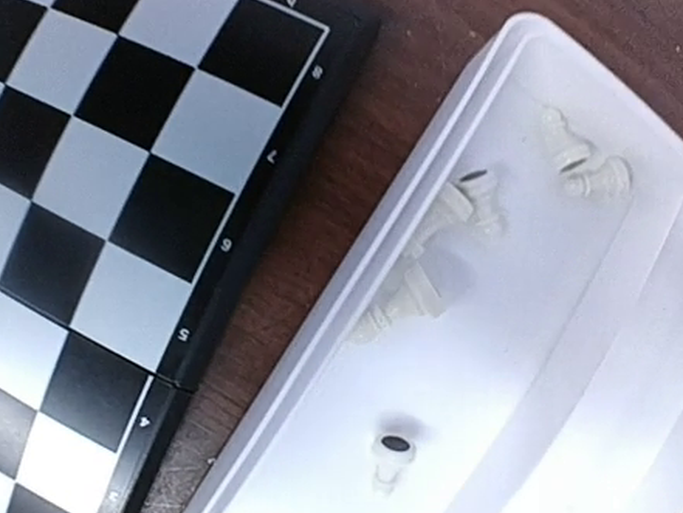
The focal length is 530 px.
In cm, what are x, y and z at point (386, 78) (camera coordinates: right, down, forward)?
(1.6, -6.5, 18.4)

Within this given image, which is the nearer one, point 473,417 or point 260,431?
point 260,431

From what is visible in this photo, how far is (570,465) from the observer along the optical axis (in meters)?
0.190

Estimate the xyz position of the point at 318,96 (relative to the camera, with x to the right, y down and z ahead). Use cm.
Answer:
(-0.7, -5.2, 16.6)

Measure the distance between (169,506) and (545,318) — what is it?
0.520 ft

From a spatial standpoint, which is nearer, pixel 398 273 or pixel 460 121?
pixel 460 121

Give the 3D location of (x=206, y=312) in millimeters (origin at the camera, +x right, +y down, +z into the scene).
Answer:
(-43, 17, 162)

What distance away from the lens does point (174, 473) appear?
0.175 metres

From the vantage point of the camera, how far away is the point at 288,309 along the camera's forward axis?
0.180 metres

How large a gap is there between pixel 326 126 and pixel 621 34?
5.63 inches

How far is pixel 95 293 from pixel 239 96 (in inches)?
3.10

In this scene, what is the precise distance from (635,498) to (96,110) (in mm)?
264

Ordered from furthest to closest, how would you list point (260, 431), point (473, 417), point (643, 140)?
point (473, 417)
point (643, 140)
point (260, 431)

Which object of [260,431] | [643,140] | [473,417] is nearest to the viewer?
[260,431]

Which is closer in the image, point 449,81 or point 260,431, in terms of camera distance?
point 260,431

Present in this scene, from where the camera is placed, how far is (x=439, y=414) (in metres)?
0.183

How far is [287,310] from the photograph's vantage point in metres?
0.180

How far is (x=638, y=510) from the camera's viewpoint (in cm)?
18.5

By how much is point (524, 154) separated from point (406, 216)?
0.070 metres

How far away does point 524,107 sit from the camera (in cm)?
18.7

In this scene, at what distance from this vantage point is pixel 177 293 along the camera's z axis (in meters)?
0.160

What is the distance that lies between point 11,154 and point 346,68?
117 millimetres

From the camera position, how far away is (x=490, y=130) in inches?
7.31
